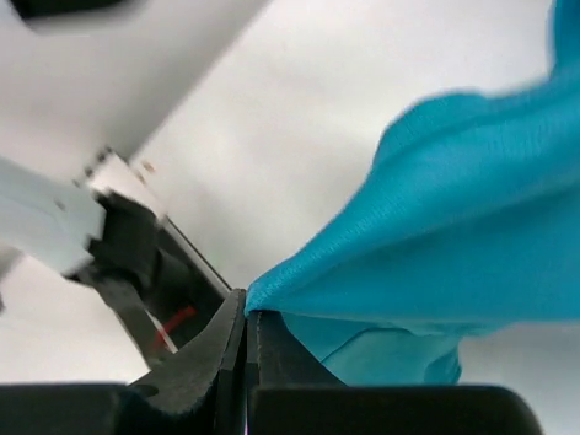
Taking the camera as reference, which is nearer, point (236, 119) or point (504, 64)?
point (504, 64)

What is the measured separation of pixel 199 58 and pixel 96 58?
15.6 cm

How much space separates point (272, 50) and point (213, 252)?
29.4cm

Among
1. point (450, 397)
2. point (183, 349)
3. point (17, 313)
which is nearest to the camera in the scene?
point (450, 397)

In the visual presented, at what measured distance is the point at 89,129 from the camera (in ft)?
2.342

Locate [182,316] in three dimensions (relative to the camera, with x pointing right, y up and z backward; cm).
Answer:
(-11.2, -10.3, -49.6)

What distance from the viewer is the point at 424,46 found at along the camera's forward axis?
1.724 feet

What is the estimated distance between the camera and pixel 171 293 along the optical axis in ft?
1.570

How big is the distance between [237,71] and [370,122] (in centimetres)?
24.6

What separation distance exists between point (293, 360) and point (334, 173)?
424mm

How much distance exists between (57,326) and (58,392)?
658mm

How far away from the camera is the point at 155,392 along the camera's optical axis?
72 mm

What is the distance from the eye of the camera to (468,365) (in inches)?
14.00

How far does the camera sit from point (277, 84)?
24.40 inches

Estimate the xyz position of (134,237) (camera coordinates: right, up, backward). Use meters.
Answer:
(-0.137, -0.018, -0.423)

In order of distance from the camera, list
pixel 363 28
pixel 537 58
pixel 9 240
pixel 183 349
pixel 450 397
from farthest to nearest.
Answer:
pixel 363 28 > pixel 537 58 > pixel 9 240 > pixel 183 349 > pixel 450 397

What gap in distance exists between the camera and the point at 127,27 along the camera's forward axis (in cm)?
66.4

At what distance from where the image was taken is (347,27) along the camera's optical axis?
1.980 feet

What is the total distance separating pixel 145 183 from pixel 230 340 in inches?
23.48

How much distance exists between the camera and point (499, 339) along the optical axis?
354 mm

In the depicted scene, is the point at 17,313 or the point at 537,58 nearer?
the point at 537,58

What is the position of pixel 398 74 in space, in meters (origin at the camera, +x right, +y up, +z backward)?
(0.115, 0.151, -0.524)

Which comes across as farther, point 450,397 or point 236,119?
point 236,119
